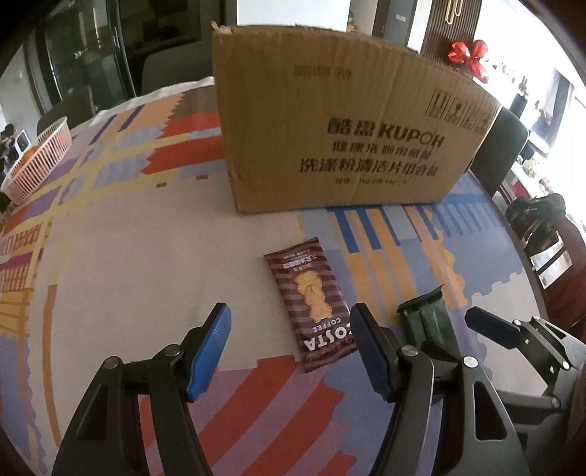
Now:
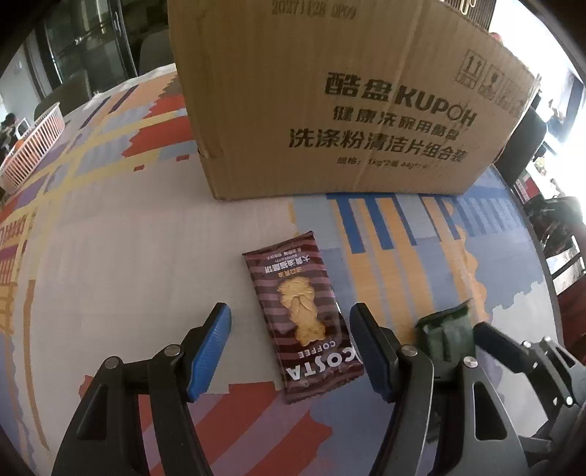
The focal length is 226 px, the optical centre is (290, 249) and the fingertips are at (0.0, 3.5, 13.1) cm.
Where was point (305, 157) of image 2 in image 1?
[311, 179]
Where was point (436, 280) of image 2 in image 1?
[418, 272]
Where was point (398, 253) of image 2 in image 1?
[385, 252]
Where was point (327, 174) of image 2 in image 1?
[328, 191]
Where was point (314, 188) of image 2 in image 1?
[318, 203]
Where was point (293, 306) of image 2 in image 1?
[306, 292]
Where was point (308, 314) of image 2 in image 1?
[318, 298]
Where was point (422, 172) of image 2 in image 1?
[403, 186]
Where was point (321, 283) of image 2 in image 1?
[327, 275]
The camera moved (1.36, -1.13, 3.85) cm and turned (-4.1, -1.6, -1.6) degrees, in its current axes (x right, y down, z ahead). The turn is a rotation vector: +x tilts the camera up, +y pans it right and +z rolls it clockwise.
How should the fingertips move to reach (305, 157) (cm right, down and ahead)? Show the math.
In image 1: (311, 179)
Lens distortion: small
With the camera's turn undone = (311, 179) rotated by (4.1, 1.6, 1.6) degrees = (320, 161)
Parallax in x = 320 - 305 = 15 px
Pixels from centre = 320 - 290 = 30 px
Depth = (focal length × move right - pixels from centre × move ahead) / parallax = (226 × 1.36 - 30 × 3.85) / 15 = (307.36 - 115.5) / 15 = 191.86 / 15 = 12.8 cm
Right of the camera ≈ 0.9 cm
Down from the camera ≈ -5.5 cm
From the fingertips = (right, down, depth) - fingertips = (0.9, -5.5, 12.8) - (0.0, 3.5, 13.1) = (0.9, -9.0, -0.3) cm
Is that point where the fingertips would close? no
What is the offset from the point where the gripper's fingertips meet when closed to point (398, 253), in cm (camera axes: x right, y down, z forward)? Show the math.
In image 1: (385, 252)
Lens distortion: small
With the camera's turn undone = (385, 252) rotated by (4.1, 1.6, 1.6) degrees = (393, 239)
Parallax in y = 239 - 253 = -14 px
Pixels from centre = 239 - 249 = -10 px
Depth = (focal length × move down - pixels from centre × move ahead) / parallax = (226 × (-1.13) - (-10) × 3.85) / (-14) = (-255.38 - (-38.5)) / (-14) = -216.88 / (-14) = 15.5 cm
Right of the camera ≈ 8.2 cm
Down from the camera ≈ 0.4 cm
From the fingertips = (right, down, depth) - fingertips = (8.2, 0.4, 15.5) - (0.0, 3.5, 13.1) = (8.2, -3.1, 2.4) cm
Is that point where the fingertips would close? no
